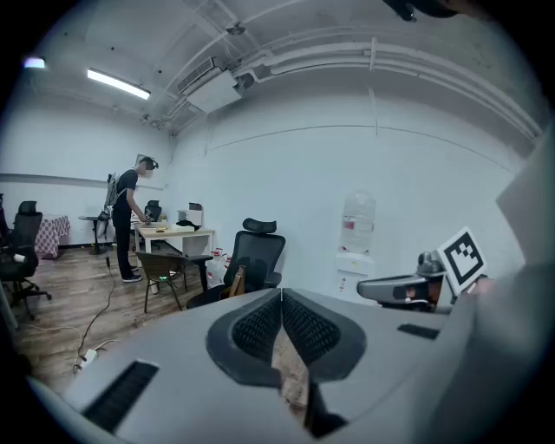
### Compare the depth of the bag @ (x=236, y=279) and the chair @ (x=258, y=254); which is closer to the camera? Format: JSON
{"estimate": "bag"}

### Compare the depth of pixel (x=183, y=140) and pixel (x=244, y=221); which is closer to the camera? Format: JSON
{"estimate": "pixel (x=244, y=221)"}

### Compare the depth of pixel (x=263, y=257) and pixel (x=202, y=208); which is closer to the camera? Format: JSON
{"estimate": "pixel (x=263, y=257)"}

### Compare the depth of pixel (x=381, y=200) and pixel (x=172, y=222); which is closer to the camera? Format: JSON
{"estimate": "pixel (x=381, y=200)"}

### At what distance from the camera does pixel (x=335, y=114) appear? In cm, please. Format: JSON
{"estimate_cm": 117}

